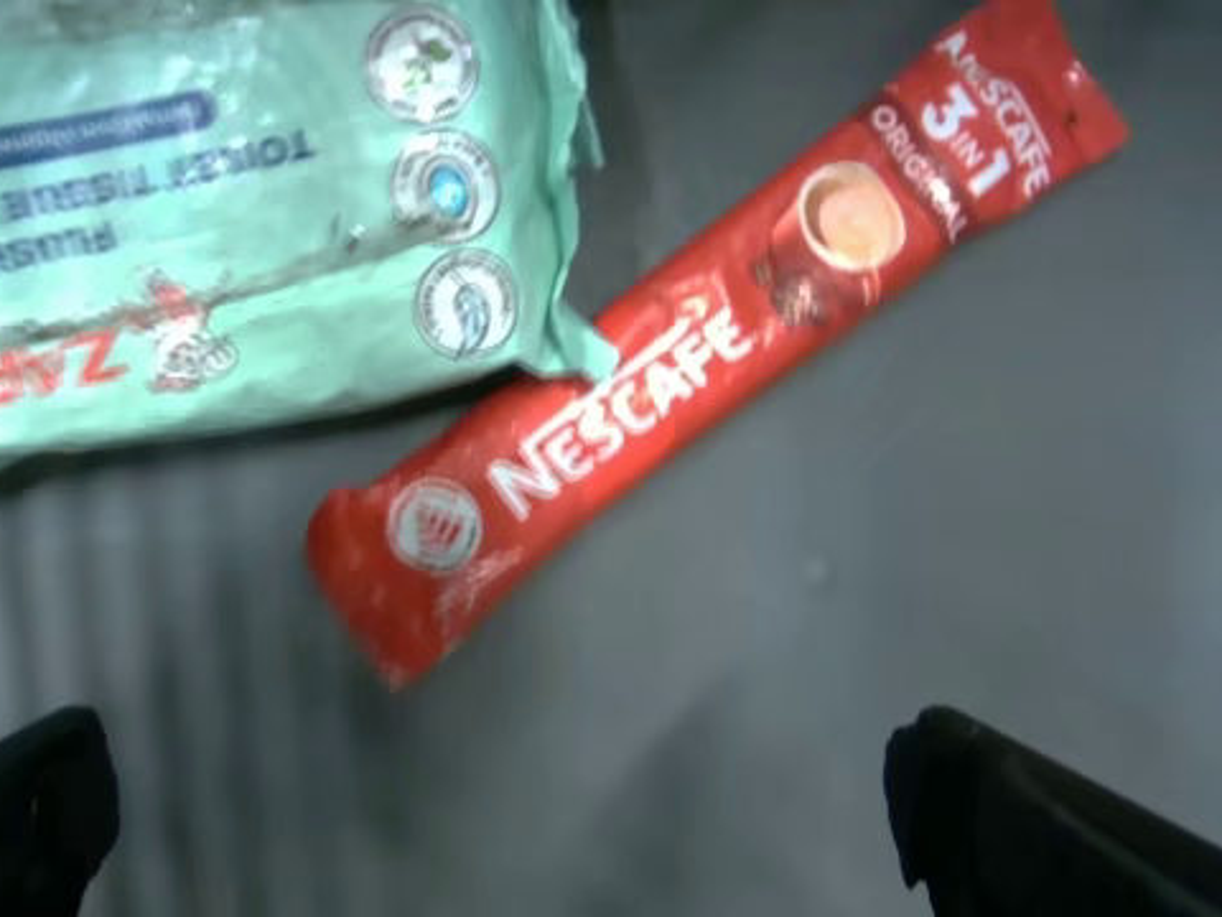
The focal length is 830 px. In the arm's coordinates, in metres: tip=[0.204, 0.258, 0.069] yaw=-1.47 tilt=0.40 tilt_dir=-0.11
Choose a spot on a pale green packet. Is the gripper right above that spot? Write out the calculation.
Pale green packet: pixel (95, 220)
Going straight down, the gripper lands at: (483, 633)
Gap right in the image ≈ -0.052 m
Gap up in the image ≈ 0.063 m
Image right, in the arm's axes = (cos(yaw), sin(yaw)) = (cos(-1.47), sin(-1.47)) = (0.101, -0.995)
Image up, in the arm's axes = (-sin(yaw), cos(yaw)) = (0.995, 0.101)
Move = gap right * image right + gap up * image up = -0.052 * (0.101, -0.995) + 0.063 * (0.995, 0.101) = (0.057, 0.058) m
New position = tip + move = (0.204, 0.258) + (0.057, 0.058) = (0.261, 0.316) m
Length of the move = sqrt(0.057^2 + 0.058^2) = 0.081 m
Lined up (within 0.02 m)? 0.081 >= 0.02, so no
